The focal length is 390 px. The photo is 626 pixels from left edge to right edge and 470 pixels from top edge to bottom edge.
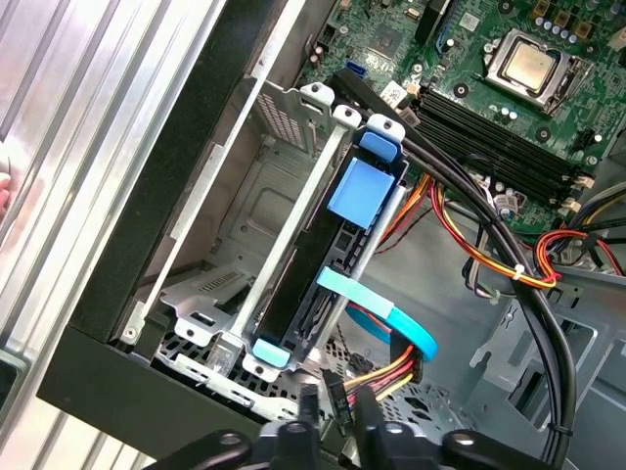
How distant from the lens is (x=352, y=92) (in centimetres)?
25.0

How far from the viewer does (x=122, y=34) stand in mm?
327

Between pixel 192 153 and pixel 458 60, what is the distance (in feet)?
0.812

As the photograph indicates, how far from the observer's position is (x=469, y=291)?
1.091ft

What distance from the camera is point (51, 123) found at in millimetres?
333

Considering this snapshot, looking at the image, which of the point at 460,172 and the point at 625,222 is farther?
the point at 625,222

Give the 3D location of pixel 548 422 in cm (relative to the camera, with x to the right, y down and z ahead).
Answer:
(13.3, 10.4, 21.7)

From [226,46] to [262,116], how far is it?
96 mm

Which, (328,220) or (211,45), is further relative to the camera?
(328,220)

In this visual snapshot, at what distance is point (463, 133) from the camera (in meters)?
0.306

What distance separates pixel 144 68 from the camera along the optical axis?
12.91 inches

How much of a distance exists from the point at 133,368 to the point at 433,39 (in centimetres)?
30.8

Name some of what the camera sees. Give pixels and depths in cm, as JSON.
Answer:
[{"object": "disk", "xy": [328, 258], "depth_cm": 17.9}]

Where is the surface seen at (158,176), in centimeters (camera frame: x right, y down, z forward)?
(-6.3, -2.6, 15.8)

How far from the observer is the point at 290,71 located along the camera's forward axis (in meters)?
0.286

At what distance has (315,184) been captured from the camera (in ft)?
0.580

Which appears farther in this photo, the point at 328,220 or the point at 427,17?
the point at 427,17

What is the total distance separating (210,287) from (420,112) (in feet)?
0.684
